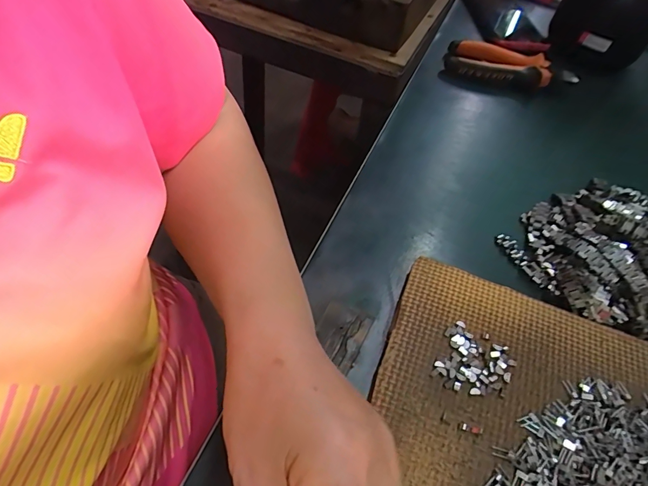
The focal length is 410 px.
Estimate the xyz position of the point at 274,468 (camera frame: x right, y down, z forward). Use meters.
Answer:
(-0.019, 0.087, 0.157)

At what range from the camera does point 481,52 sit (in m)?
0.479

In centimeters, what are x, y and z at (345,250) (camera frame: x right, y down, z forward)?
(1.7, 0.6, 32.1)

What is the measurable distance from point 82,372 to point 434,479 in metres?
0.185

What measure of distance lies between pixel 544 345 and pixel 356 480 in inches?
7.61

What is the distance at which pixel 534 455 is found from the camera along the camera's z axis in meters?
0.232

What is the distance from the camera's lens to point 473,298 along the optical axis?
0.294 m

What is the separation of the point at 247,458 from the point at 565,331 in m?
0.237

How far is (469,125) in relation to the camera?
1.413 feet

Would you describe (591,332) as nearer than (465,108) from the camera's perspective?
Yes

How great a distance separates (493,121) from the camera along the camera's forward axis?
44.0 cm

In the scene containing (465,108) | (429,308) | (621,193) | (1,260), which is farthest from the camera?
(465,108)

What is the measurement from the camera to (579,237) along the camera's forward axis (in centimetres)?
31.6

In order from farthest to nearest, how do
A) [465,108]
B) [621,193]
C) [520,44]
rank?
[520,44] → [465,108] → [621,193]

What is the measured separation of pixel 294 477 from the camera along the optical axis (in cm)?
15.3

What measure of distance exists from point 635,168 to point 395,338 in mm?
385

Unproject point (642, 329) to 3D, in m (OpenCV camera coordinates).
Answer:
(0.228, 0.062, 0.290)

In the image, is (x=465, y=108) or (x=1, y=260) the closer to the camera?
(x=1, y=260)

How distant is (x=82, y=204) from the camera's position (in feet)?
0.540

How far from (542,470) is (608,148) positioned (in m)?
0.403

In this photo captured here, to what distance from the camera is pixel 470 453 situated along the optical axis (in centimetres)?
23.3

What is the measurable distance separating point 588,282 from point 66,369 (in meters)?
0.324
